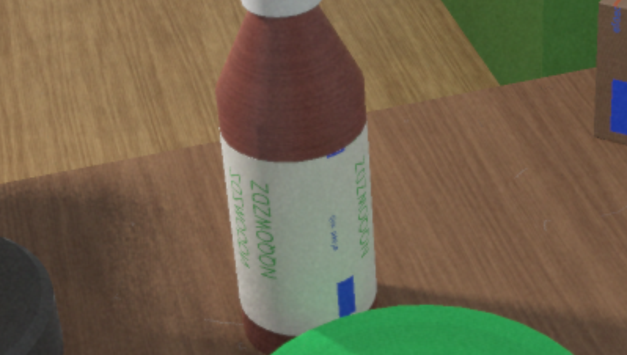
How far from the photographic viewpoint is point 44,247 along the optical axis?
70.1 centimetres

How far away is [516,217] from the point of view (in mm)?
695

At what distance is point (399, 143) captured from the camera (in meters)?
0.750

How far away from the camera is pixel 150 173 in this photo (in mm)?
744

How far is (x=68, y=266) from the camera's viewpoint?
68.9 centimetres

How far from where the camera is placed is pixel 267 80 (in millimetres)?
556

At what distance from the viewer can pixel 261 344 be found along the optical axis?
0.630 m

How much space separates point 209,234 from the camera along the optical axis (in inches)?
27.58

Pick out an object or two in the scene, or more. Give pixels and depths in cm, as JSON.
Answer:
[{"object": "bottle", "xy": [294, 156], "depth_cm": 56.6}]
